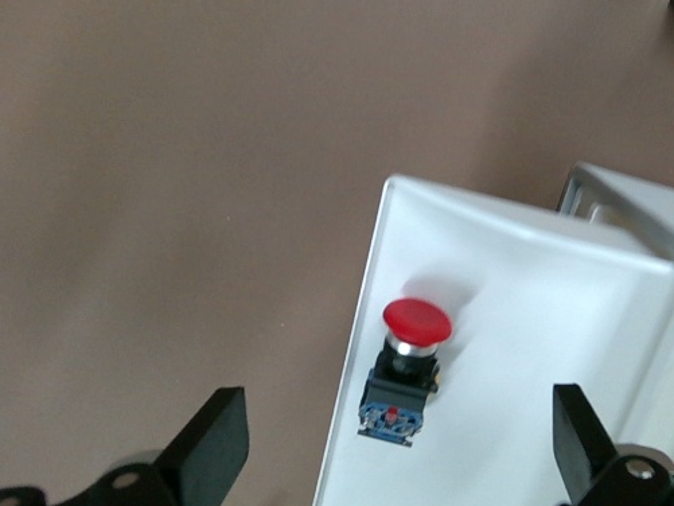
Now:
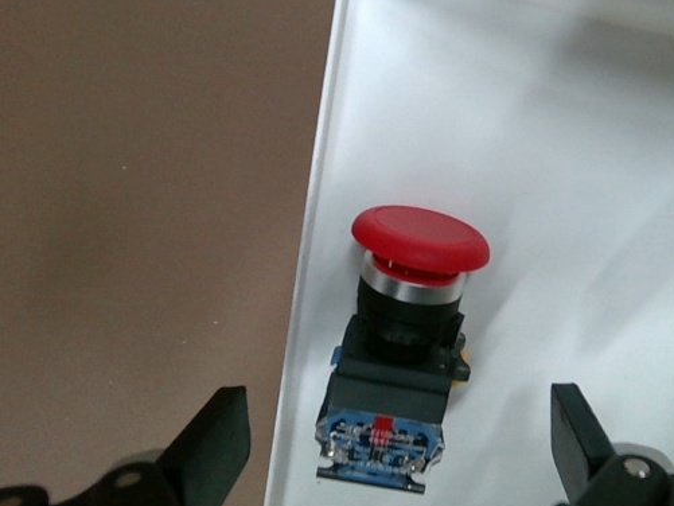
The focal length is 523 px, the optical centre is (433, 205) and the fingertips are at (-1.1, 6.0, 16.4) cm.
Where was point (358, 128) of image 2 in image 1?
[389, 258]
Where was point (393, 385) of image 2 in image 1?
[399, 392]
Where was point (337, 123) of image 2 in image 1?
[378, 254]
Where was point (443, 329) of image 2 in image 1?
[425, 366]
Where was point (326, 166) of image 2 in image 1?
[371, 275]
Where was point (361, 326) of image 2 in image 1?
[385, 361]
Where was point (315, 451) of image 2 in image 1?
[357, 421]
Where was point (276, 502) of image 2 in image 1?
[333, 445]
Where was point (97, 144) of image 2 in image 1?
[211, 201]
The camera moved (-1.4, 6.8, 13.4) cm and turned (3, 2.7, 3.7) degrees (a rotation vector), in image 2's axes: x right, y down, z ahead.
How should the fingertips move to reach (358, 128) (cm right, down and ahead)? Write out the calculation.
Match in image 1: (389, 258)
Lens distortion: small
With the camera's turn undone = (389, 258) rotated by (-3, -2.7, -3.7) degrees = (368, 290)
Parallax in y = 290 - 128 = 162 px
Pixels from centre = 290 - 205 = 85 px
Depth = (focal length * move down - pixels from centre * move ahead) / parallax = (523 * 6.8 - 85 * 13.4) / 162 = (3556.4 - 1139) / 162 = 2417.4 / 162 = 14.9 cm
Right of the camera = (x - centre x) * depth / focal length = (358 - 433) * 14.9 / 523 = -2.1 cm
Down from the camera = (y - centre y) * depth / focal length = (128 - 205) * 14.9 / 523 = -2.2 cm
Offset = (right, down, depth) - fingertips = (-2.1, -2.2, 14.9) - (-1.1, 6.0, 16.4) = (-1.0, -8.2, -1.5) cm
Between the fingers? no
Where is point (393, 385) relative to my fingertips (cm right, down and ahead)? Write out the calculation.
Match in image 1: (399, 392)
Lens distortion: small
With the camera's turn undone = (399, 392) rotated by (-3, -2.7, -3.7) degrees = (387, 427)
Parallax in y = 427 - 385 = 42 px
Pixels from centre = 427 - 205 = 222 px
Depth = (focal length * move down - pixels from centre * move ahead) / parallax = (523 * 6.8 - 222 * 13.4) / 42 = (3556.4 - 2974.8) / 42 = 581.6 / 42 = 13.8 cm
Right of the camera = (x - centre x) * depth / focal length = (393 - 433) * 13.8 / 523 = -1.1 cm
Down from the camera = (y - centre y) * depth / focal length = (385 - 205) * 13.8 / 523 = 4.7 cm
Offset = (right, down, depth) - fingertips = (-1.1, 4.7, 13.8) - (-1.1, 6.0, 16.4) = (0.0, -1.3, -2.6) cm
Between the fingers? maybe
